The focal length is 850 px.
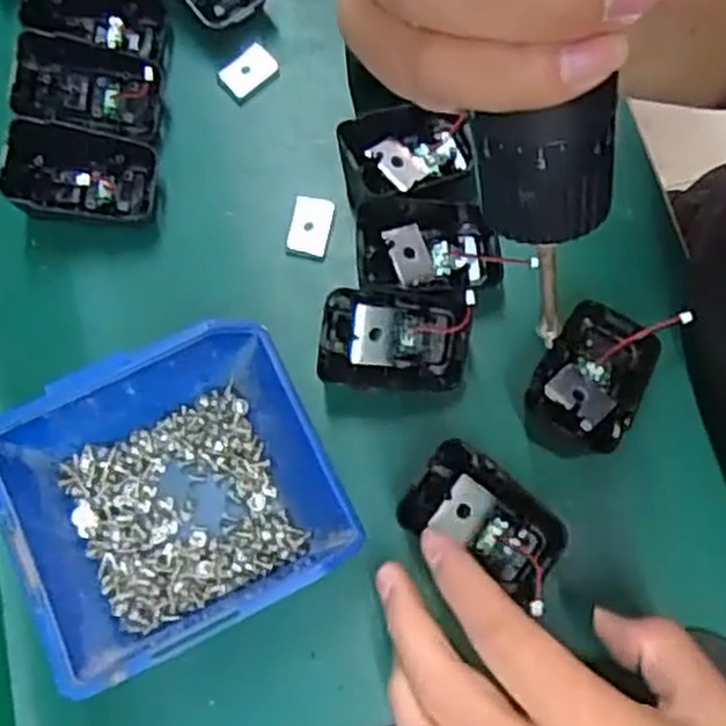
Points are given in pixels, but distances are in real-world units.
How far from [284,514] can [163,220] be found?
162 millimetres

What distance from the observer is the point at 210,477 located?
15.30 inches

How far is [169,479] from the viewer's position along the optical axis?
389 millimetres

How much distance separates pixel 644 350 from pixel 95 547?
10.19 inches

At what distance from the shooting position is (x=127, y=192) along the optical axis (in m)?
0.420

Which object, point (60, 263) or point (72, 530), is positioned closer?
point (72, 530)

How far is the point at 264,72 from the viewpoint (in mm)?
438

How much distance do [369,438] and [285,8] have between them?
24.0 centimetres

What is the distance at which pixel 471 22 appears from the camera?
0.159 m

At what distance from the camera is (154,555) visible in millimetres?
380

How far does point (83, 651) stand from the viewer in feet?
1.112

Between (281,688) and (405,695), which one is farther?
(281,688)

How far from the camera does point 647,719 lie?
0.864 feet

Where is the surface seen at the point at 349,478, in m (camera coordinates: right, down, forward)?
(-0.006, 0.053, 0.396)

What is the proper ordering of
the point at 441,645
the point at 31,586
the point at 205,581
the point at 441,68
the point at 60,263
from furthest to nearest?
the point at 60,263, the point at 205,581, the point at 31,586, the point at 441,645, the point at 441,68

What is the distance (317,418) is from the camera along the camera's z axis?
0.405 m

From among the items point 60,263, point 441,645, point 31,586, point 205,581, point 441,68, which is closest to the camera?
point 441,68

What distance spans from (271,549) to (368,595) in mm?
48

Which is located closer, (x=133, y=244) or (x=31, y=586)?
(x=31, y=586)

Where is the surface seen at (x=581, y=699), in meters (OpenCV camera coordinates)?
(0.066, 0.102, 0.262)

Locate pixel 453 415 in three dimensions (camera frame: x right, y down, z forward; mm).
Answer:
(42, 24, 394)

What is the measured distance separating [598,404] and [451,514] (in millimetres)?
81

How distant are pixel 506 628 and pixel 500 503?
9.9cm
